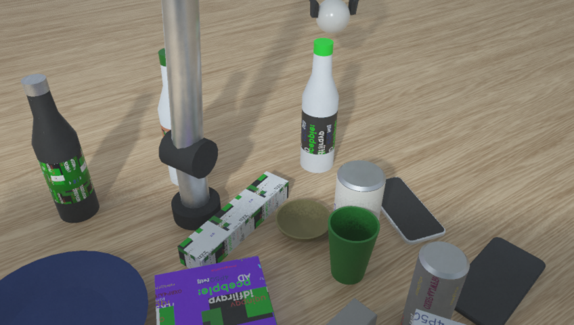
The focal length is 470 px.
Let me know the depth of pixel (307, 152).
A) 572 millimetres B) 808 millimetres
B)
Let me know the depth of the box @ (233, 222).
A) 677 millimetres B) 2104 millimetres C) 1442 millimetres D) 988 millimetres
A)
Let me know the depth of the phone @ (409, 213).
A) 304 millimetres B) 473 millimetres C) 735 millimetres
C)
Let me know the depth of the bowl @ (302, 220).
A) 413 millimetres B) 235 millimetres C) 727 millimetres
C)
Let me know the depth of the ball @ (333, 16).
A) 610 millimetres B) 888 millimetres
B)
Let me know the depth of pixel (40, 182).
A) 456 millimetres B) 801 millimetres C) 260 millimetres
B)
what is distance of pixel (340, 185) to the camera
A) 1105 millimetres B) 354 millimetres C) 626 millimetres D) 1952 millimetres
C)
